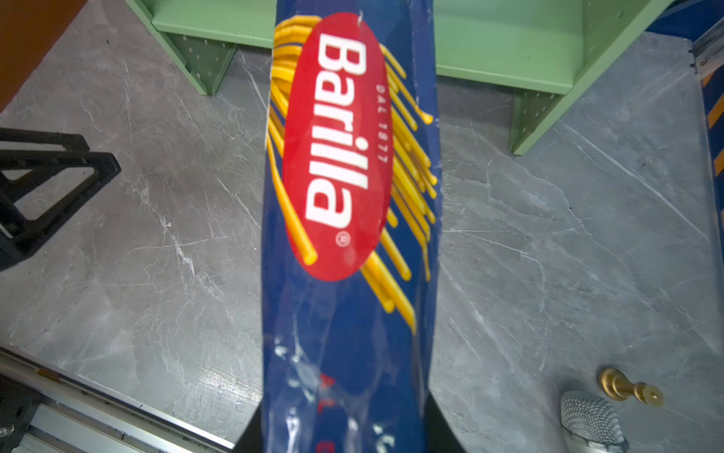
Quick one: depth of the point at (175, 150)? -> 40.7 centimeters.
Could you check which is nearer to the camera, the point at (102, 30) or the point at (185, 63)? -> The point at (185, 63).
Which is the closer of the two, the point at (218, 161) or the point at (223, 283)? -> The point at (223, 283).
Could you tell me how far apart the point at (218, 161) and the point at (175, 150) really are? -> 7.9 centimeters.
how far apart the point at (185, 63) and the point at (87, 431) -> 45.8 centimeters.
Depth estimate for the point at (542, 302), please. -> 31.2 centimeters.
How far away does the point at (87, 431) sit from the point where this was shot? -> 30.1 centimeters.
